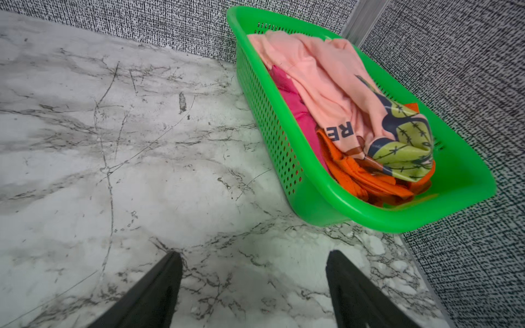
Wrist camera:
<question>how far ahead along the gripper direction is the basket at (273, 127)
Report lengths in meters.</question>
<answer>0.150 meters.</answer>
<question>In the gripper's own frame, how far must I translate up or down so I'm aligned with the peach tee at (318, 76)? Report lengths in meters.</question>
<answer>Up by 0.073 meters.</answer>
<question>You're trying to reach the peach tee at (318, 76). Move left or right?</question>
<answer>Right.</answer>
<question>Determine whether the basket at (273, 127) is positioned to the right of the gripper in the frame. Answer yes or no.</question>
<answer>Yes.</answer>
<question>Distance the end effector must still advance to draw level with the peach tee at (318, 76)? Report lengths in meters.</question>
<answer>0.167 meters.</answer>
